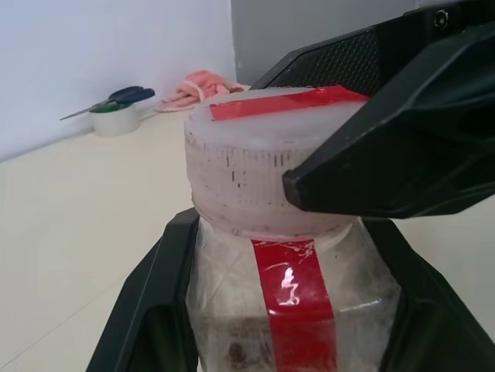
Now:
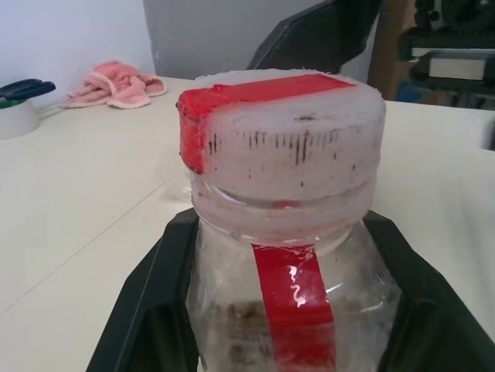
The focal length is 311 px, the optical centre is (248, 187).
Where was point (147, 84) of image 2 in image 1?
[231, 91]
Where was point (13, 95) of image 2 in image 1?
[122, 100]
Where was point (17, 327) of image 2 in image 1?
hidden
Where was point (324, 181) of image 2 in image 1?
moved
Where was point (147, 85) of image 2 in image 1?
[230, 93]
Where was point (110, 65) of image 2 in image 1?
[199, 74]
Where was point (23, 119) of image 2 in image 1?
[127, 121]
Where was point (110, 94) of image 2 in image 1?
[198, 100]
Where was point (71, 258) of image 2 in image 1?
hidden
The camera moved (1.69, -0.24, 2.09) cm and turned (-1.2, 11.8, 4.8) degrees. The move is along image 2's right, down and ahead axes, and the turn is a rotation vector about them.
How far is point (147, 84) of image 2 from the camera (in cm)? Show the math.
Same point in image 1: (231, 91)
Lens distortion: small
Without the rotation = (231, 91) rotated by (1.2, -11.8, -4.8) degrees = (156, 85)
Parallax in x = 156 − 147 = 9 px, too small to triangulate
Depth ≈ 74.8 cm
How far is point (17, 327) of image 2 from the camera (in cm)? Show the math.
Same point in image 1: hidden, so can't triangulate
Depth ≈ 21.8 cm
